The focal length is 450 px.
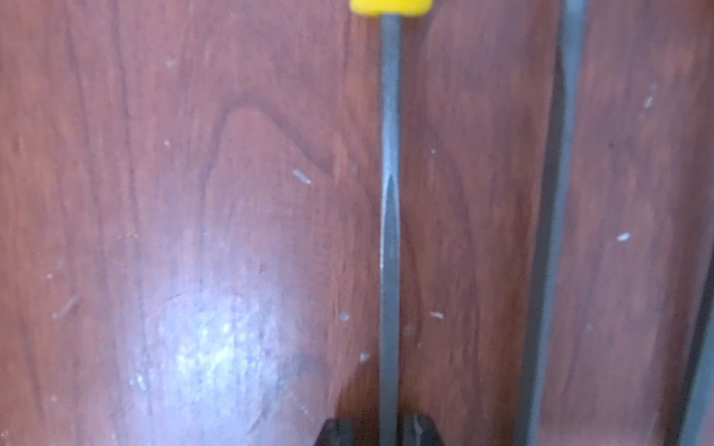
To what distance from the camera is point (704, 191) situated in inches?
3.05

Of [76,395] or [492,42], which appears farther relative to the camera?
[76,395]

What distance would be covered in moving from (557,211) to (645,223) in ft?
0.06

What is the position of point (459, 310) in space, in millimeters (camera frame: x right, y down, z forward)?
(20, 16, 89)

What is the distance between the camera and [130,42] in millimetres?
80

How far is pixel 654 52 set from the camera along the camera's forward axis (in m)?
0.07

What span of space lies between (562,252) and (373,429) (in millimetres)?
52

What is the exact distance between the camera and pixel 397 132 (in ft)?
0.26

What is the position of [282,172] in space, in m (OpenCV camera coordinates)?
(-0.014, -0.009, 0.084)

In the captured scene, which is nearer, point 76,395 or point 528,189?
point 528,189

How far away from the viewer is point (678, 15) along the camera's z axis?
70 mm

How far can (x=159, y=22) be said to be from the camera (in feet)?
0.26

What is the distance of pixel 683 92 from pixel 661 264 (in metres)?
0.03

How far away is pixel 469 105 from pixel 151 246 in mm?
66

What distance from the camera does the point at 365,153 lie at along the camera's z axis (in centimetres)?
8.2

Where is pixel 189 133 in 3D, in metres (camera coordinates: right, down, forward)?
(-0.031, -0.016, 0.084)

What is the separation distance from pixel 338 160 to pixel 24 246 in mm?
65

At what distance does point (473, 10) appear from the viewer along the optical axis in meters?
0.07

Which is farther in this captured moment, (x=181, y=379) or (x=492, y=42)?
(x=181, y=379)

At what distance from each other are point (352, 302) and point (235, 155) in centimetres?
3.5

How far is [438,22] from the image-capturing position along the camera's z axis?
0.242 ft
